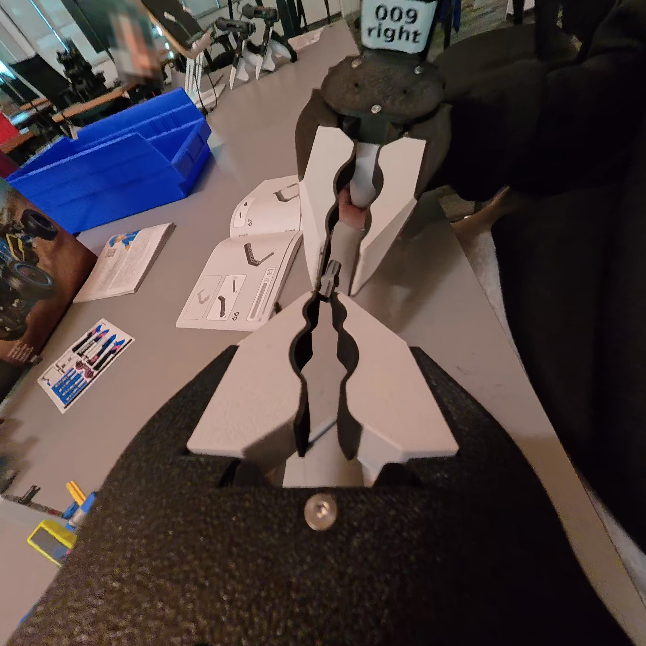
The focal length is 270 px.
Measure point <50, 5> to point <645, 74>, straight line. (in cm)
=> 786.9 centimeters.
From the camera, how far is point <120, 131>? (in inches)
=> 21.4 inches.
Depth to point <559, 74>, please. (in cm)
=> 19.7 centimeters.
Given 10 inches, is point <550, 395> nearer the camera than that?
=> Yes.
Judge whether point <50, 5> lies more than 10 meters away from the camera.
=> No.
